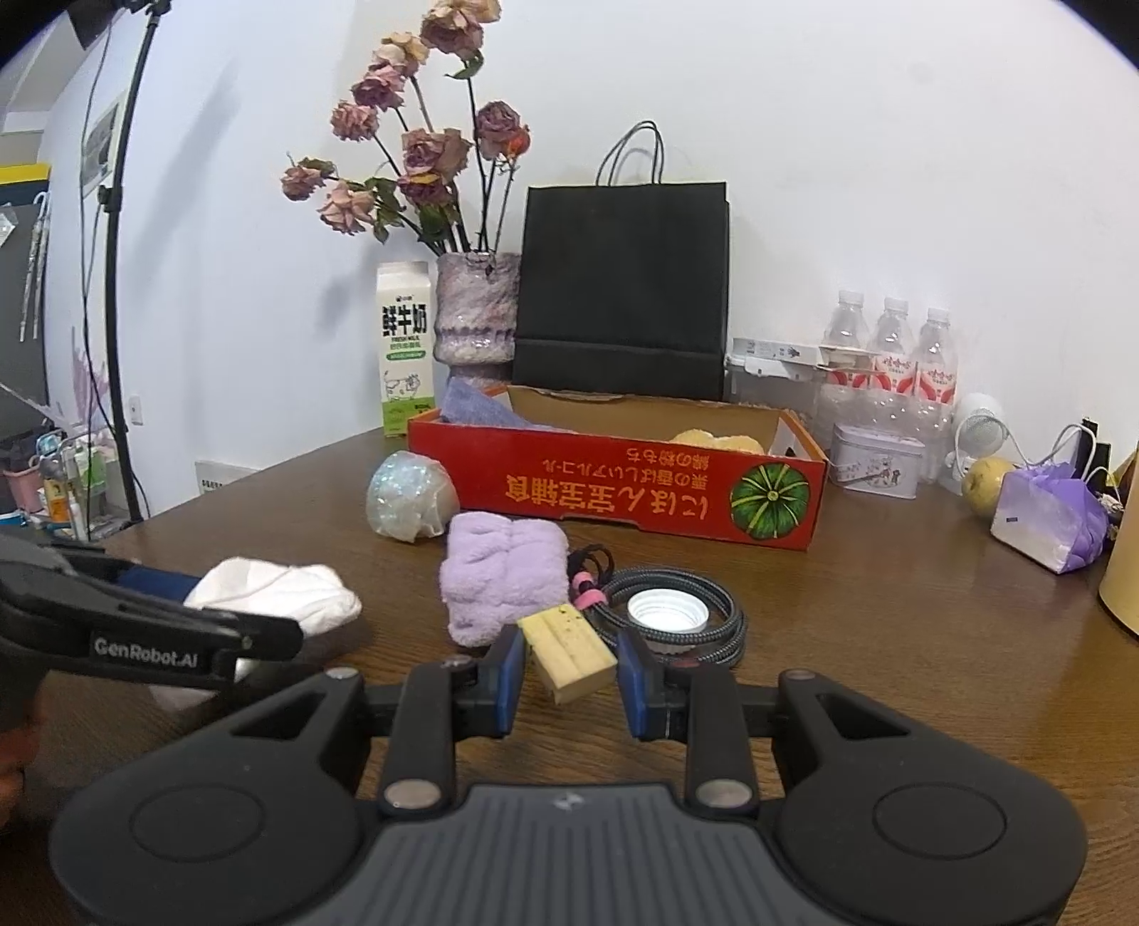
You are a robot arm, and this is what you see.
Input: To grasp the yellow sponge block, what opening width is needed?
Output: 2.0 cm
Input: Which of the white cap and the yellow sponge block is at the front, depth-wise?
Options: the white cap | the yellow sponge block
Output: the yellow sponge block
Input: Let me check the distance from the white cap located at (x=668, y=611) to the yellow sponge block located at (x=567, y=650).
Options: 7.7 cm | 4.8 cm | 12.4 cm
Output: 12.4 cm
